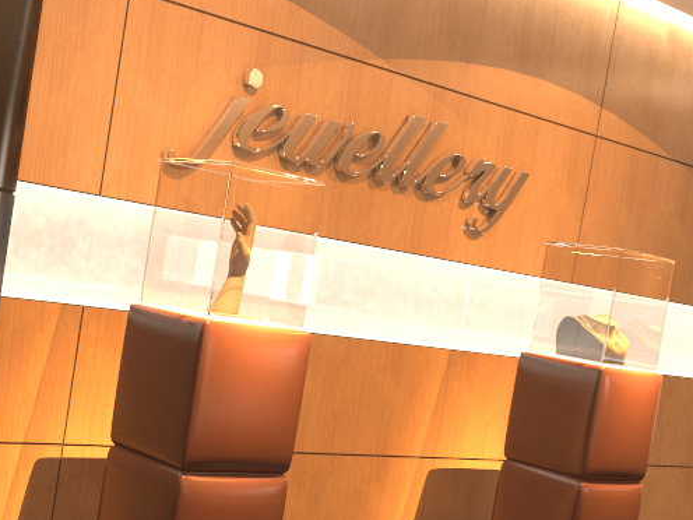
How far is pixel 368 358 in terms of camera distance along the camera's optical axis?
214 inches

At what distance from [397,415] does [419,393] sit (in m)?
0.16

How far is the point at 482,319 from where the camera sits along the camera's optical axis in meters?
5.94

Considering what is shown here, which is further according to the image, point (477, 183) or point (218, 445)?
point (477, 183)

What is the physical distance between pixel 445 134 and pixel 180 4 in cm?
150

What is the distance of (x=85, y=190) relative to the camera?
4426 mm

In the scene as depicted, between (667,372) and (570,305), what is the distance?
181 cm

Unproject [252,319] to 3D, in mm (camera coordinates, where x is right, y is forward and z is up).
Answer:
(-306, 4007, -193)

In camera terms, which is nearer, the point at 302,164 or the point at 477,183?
the point at 302,164

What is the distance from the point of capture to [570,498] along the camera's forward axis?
208 inches

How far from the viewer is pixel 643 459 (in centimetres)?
550

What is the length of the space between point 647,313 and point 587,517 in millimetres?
925

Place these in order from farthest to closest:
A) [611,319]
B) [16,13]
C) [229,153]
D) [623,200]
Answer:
[623,200], [611,319], [229,153], [16,13]

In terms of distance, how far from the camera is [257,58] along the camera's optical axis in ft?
16.1

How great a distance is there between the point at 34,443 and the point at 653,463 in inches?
154

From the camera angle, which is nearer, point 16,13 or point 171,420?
point 16,13

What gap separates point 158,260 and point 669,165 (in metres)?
3.60

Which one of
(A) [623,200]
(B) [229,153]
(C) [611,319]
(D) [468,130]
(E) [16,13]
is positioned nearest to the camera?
(E) [16,13]

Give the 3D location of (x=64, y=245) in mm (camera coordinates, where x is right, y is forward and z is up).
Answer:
(-1007, 4394, 53)

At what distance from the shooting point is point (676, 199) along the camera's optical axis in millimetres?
6886

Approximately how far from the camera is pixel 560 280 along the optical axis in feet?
18.1

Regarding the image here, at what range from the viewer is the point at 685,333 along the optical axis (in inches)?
279

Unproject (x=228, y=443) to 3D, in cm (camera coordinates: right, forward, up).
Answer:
(-38, 393, -59)
